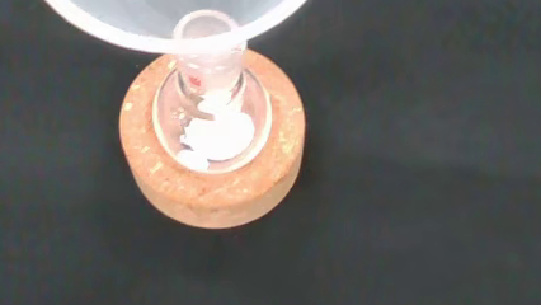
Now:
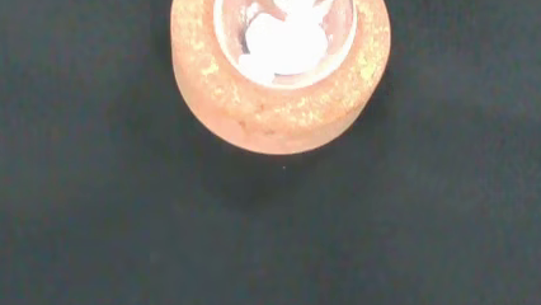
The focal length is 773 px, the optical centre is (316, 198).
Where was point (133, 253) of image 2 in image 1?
out of view
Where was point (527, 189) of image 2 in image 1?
[447, 222]
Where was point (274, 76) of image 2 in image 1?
[209, 163]
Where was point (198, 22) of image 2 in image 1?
[142, 130]
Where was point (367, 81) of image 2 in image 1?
[289, 155]
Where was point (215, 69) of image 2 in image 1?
[160, 166]
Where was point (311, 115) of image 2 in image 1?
[245, 190]
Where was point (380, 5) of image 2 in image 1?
[291, 90]
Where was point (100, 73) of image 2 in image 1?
[72, 184]
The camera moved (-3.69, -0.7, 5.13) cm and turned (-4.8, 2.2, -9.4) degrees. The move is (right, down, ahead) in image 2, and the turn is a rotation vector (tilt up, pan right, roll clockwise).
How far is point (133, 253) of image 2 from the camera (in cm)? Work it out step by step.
Same point in image 1: out of view, so can't triangulate
Depth by eye ≈ 27.3 cm
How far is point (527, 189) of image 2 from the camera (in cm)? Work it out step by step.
Same point in image 1: (447, 222)
Lens distortion: small
Without the rotation = (447, 222) rotated by (4.8, -2.2, 9.4) degrees = (416, 176)
Disparity in x = 416 − 527 = -111 px
Pixels from centre = 416 − 316 = 100 px
Depth = (focal length × move right − pixels from centre × move ahead) ÷ disparity = (773 × (-3.69) − 100 × 5.13) ÷ (-111) = (-2852.37 − 513) ÷ (-111) = -3365.37 ÷ (-111) = 30.3 cm
